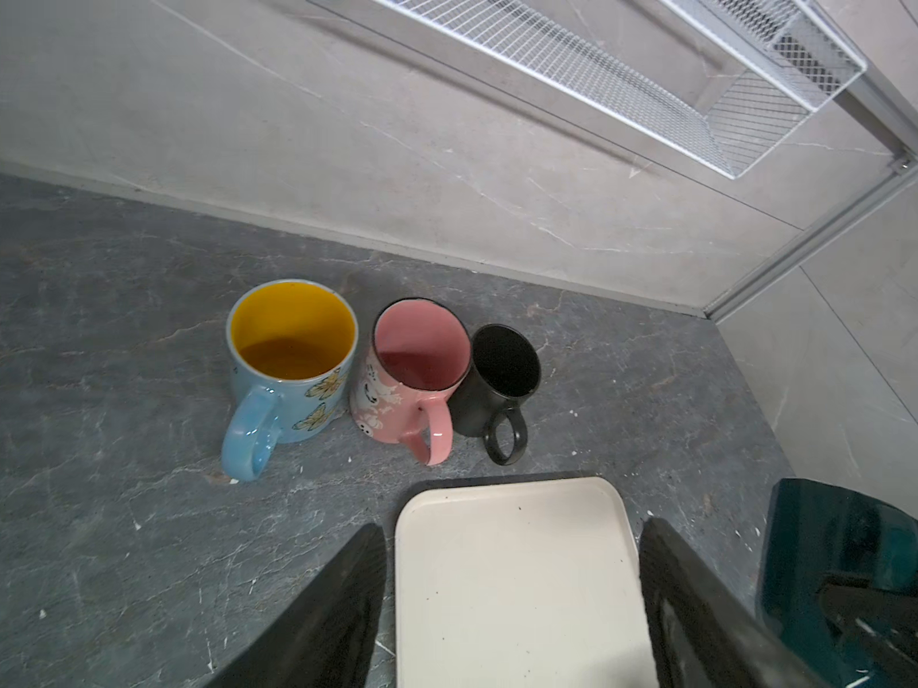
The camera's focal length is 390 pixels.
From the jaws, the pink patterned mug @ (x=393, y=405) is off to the left as seen in the photo.
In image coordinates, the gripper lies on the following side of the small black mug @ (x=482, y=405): right.
